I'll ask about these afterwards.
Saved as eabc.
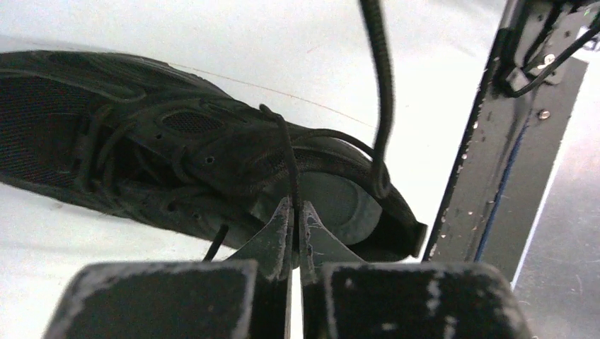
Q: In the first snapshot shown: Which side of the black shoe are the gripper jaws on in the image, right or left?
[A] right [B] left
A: [A]
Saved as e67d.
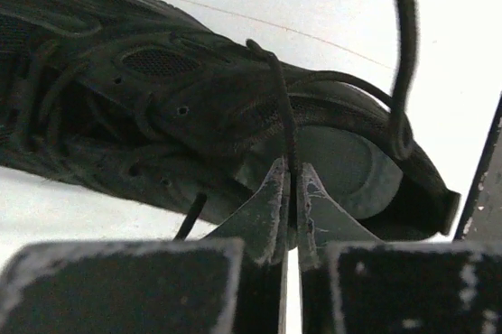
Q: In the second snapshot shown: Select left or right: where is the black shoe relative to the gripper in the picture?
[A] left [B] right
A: [A]
